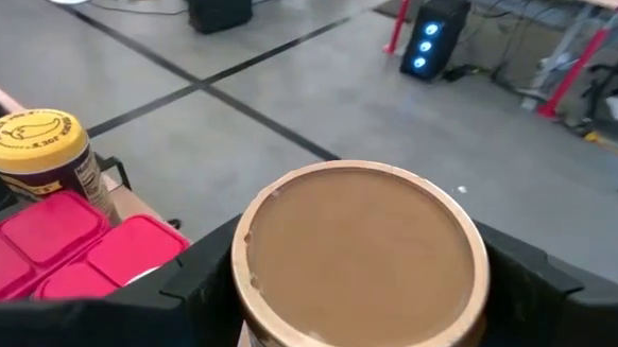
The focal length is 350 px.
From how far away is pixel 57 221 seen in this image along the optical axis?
19.1 cm

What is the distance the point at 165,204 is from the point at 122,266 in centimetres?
133.7

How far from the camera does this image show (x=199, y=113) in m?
1.860

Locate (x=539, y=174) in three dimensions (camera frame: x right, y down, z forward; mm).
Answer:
(1274, 6, 1852)

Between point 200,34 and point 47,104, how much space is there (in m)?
1.125

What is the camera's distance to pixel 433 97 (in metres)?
2.281

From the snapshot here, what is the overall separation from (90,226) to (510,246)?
7.96 inches

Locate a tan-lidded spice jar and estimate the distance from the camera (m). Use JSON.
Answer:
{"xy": [360, 259], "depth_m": 0.085}

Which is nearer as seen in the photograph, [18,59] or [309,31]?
[18,59]

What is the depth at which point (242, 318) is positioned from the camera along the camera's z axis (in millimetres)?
88

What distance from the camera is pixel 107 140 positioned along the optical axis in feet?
5.355

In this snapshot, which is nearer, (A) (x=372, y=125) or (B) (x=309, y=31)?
(A) (x=372, y=125)

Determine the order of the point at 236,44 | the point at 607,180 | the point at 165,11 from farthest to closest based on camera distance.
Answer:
1. the point at 165,11
2. the point at 236,44
3. the point at 607,180

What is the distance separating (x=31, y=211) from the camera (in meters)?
0.194

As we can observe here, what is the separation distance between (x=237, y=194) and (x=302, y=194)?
4.716 feet

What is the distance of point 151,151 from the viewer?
162.0cm

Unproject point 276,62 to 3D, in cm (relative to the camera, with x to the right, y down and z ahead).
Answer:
(-21.9, -76.1, 234.3)

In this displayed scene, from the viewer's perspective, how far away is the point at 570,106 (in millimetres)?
2348
